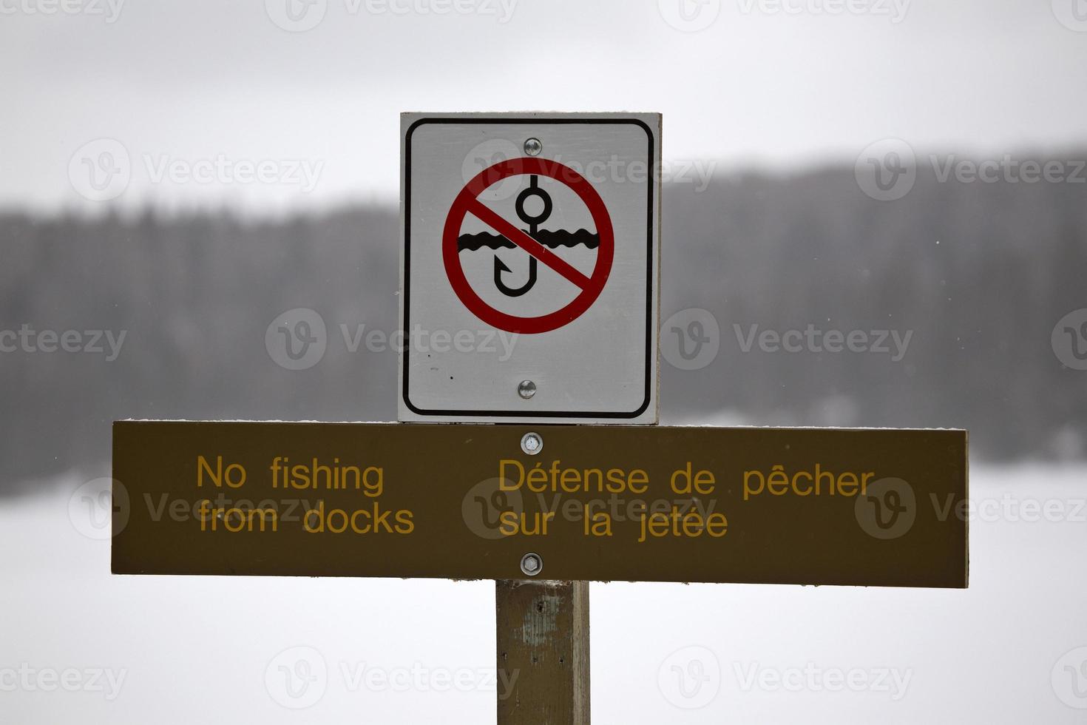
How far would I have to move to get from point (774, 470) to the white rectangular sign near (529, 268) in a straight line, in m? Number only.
0.31
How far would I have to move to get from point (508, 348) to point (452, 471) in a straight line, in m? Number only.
0.13
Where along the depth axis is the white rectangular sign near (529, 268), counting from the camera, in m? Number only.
1.45
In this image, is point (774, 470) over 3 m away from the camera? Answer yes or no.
No
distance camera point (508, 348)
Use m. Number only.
1.45
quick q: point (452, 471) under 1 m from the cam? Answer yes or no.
No
